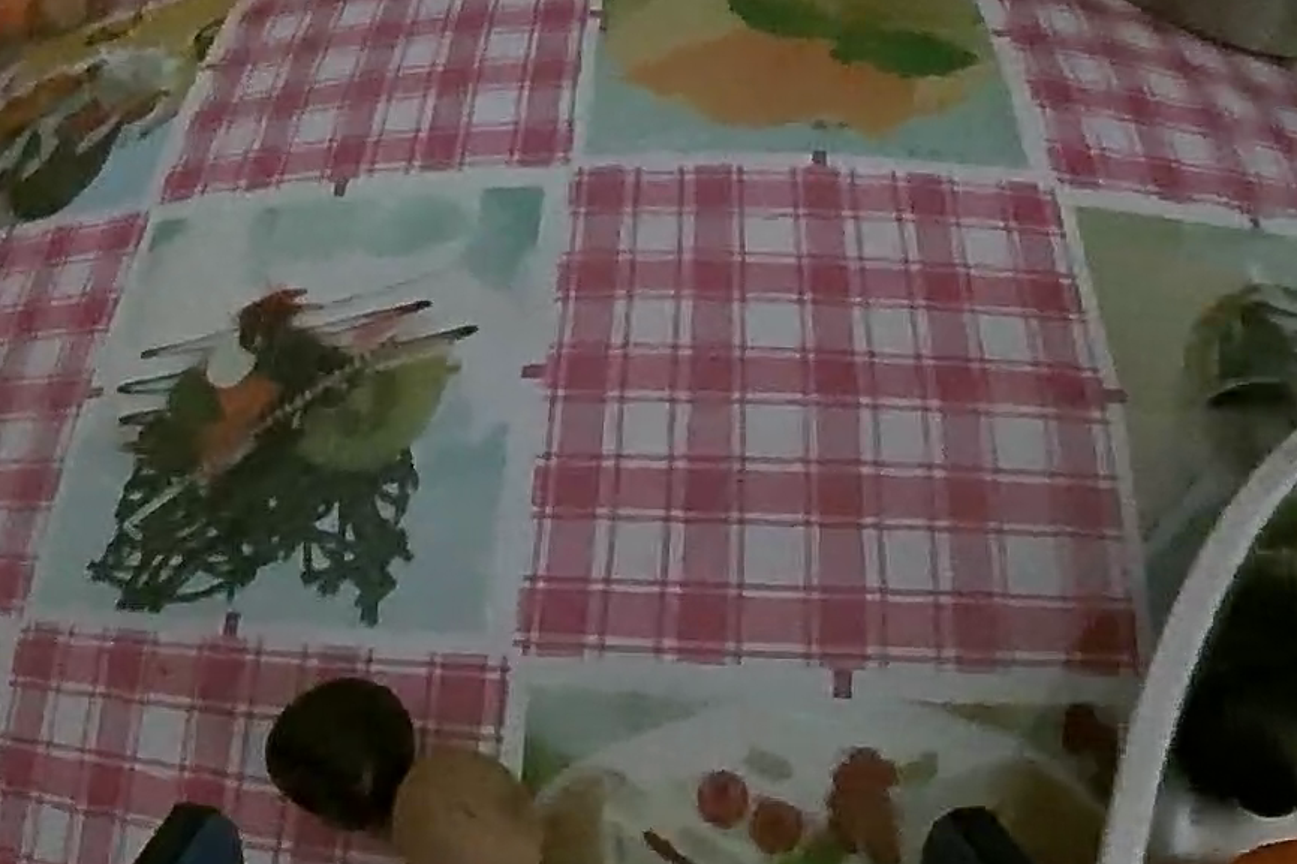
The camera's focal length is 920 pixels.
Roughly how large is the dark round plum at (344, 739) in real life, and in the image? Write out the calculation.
Physical span ≈ 2.7 cm
Endpoints: (314, 817), (369, 679)
Apparent span = √((369 − 314)² + (817 − 679)²) = 149 px
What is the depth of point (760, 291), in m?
0.194
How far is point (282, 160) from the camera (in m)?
0.231
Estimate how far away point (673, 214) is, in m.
0.205
